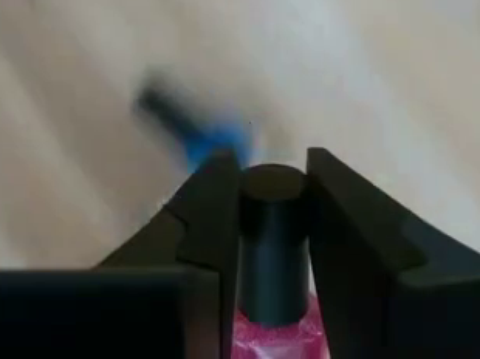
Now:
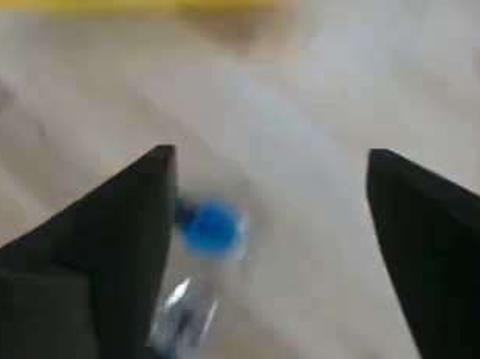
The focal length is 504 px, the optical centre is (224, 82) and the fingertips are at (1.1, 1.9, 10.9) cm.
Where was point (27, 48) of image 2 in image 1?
out of view
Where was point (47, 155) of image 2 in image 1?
[32, 20]
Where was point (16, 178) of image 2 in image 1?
out of view
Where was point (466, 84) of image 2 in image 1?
out of view
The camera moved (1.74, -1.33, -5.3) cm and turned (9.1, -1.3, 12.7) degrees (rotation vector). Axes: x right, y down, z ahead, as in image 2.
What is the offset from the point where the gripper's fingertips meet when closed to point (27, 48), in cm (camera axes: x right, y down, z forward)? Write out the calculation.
Match in image 1: out of view, so can't triangulate
Depth ≈ 28.6 cm
Right of the camera = (x - centre x) × depth / focal length = (27 - 224) × 28.6 / 504 = -11.2 cm
Down from the camera = (y - centre y) × depth / focal length = (48 - 82) × 28.6 / 504 = -1.9 cm
Offset = (right, down, depth) - fingertips = (-11.2, -1.9, 28.6) - (1.1, 1.9, 10.9) = (-12.3, -3.8, 17.7) cm
Is that point where the fingertips would close? no
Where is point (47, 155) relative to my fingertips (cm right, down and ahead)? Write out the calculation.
Match in image 1: (32, 20)
Lens distortion: small
With the camera's turn undone = (32, 20) rotated by (-9.1, 1.3, -12.7) degrees = (45, 142)
Parallax in y = 142 - 155 = -13 px
Pixels from centre = 142 - 82 = 60 px
Depth = (focal length × move down - pixels from centre × move ahead) / parallax = (504 × (-1.33) - 60 × (-5.3)) / (-13) = (-670.32 - (-318)) / (-13) = -352.32 / (-13) = 27.1 cm
Right of the camera = (x - centre x) × depth / focal length = (47 - 224) × 27.1 / 504 = -9.5 cm
Down from the camera = (y - centre y) × depth / focal length = (155 - 82) × 27.1 / 504 = 3.9 cm
Offset = (right, down, depth) - fingertips = (-9.5, 3.9, 27.1) - (1.1, 1.9, 10.9) = (-10.6, 2.0, 16.2) cm
Is that point where the fingertips would close? no
